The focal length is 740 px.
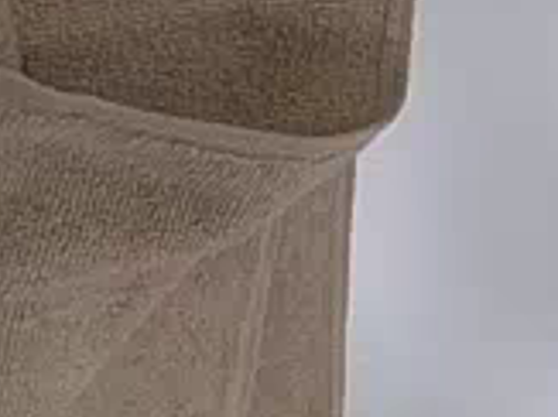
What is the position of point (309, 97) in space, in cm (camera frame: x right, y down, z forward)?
(0.9, -3.7, 25.0)

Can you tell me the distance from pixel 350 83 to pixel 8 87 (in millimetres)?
115

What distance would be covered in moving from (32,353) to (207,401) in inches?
4.05

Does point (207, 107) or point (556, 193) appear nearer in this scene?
point (207, 107)

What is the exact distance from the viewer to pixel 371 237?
343 millimetres

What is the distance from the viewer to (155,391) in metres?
0.28

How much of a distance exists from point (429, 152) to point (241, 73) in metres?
0.13

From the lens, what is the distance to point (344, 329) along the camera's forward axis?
1.103 ft

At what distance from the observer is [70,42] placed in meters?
0.21

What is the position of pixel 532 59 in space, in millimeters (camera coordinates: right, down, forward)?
(118, -70, 367)

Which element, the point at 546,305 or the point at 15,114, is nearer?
the point at 15,114

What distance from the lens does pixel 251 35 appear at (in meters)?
0.24

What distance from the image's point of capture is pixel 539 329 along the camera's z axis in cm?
47.1

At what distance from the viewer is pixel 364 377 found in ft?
1.25

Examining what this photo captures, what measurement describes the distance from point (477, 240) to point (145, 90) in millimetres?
222

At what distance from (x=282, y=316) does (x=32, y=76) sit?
5.98 inches

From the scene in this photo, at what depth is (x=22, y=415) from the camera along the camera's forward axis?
223mm

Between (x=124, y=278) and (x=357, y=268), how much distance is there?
148 millimetres

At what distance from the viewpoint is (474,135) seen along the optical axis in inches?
14.22

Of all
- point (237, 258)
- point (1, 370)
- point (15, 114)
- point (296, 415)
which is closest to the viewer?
point (15, 114)

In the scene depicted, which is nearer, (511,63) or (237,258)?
(237,258)

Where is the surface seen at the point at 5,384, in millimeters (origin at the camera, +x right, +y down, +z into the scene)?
(-82, 53, 214)

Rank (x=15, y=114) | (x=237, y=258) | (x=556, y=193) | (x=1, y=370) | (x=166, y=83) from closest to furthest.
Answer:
(x=15, y=114) → (x=1, y=370) → (x=166, y=83) → (x=237, y=258) → (x=556, y=193)
